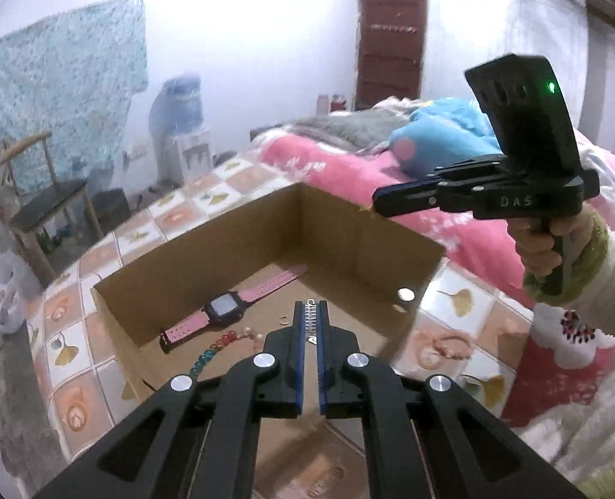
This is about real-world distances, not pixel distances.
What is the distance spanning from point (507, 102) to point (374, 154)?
586 mm

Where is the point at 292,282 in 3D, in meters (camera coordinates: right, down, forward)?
(-0.021, 0.046, 0.368)

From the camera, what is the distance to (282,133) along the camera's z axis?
0.748 meters

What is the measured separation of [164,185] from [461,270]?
6.107ft

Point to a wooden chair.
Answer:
(38, 198)

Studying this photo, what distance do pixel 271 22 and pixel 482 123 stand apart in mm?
1819

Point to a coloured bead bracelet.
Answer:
[218, 347]

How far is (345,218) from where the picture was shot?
0.333 metres

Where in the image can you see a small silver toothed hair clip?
(309, 322)

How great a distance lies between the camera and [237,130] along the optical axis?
1.867 meters

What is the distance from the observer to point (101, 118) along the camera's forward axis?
109.2 centimetres

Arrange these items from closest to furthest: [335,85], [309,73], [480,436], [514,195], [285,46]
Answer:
[480,436] < [514,195] < [285,46] < [309,73] < [335,85]

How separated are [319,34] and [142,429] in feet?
8.979

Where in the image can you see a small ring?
(283, 320)

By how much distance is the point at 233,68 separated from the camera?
155.3 cm

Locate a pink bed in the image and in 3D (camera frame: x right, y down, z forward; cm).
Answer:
(352, 172), at (10.2, -17.6, 58.5)

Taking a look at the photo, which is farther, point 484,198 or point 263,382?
point 484,198

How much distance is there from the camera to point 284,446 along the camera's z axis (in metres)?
0.200

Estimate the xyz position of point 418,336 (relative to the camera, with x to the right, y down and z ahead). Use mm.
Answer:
(137, 108, 297)

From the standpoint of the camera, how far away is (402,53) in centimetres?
198.1

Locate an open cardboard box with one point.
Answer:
(352, 238)

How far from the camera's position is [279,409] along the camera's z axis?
0.222ft

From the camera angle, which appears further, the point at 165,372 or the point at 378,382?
the point at 165,372
